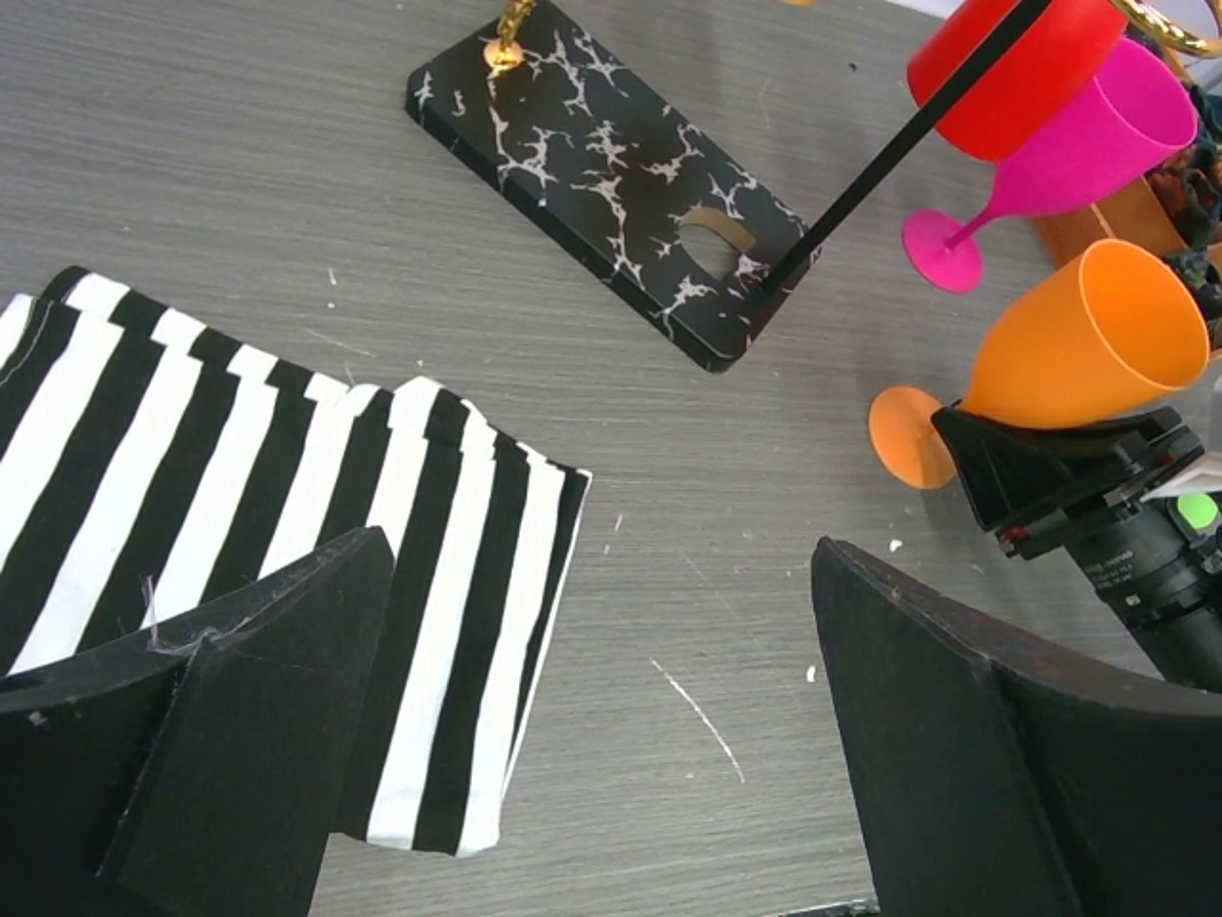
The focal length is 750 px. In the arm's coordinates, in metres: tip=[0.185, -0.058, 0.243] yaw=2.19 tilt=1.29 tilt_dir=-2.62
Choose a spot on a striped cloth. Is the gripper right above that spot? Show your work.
Striped cloth: pixel (180, 463)
Spot straight below the gripper: (452, 673)
Error right in the image ~ -0.131 m
Error up in the image ~ 0.087 m
Image right, in the arm's axes = (cos(yaw), sin(yaw)) = (cos(2.19), sin(2.19)) = (-0.580, 0.814)
Image up, in the arm's axes = (-sin(yaw), cos(yaw)) = (-0.814, -0.580)
Move = error right * image right + error up * image up = -0.131 * (-0.580, 0.814) + 0.087 * (-0.814, -0.580) = (0.005, -0.157) m
New position = tip + move = (0.185, -0.058) + (0.005, -0.157) = (0.190, -0.215) m
Length of the move = sqrt(0.005**2 + (-0.157)**2) = 0.157 m
Lined up (within 0.02 m)? 0.157 >= 0.02, so no
